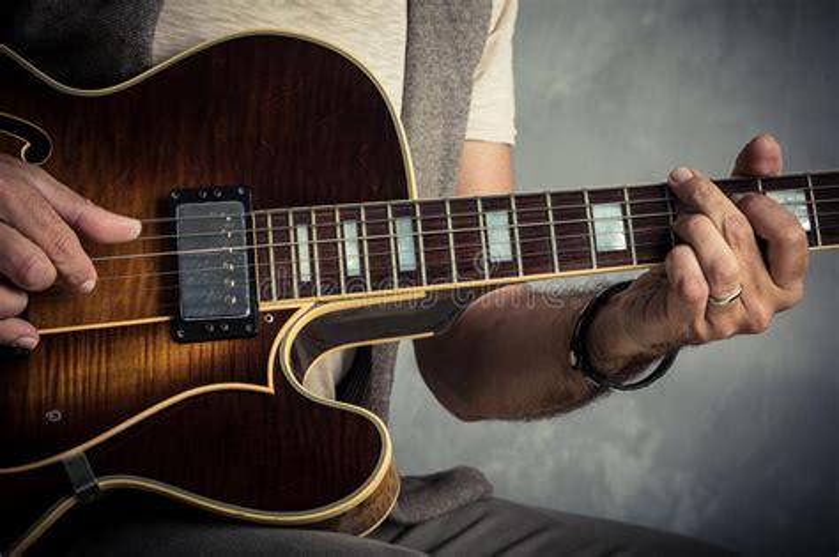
Query: Let's figure out how wide the black pickup cover is. Use cm.
Result: 4.5cm
Query: depth of the black pickup cover
Use cm.
Result: 80.0cm
Query: Length of the black pickup cover (longest side)? Use cm.
Result: 8.8cm
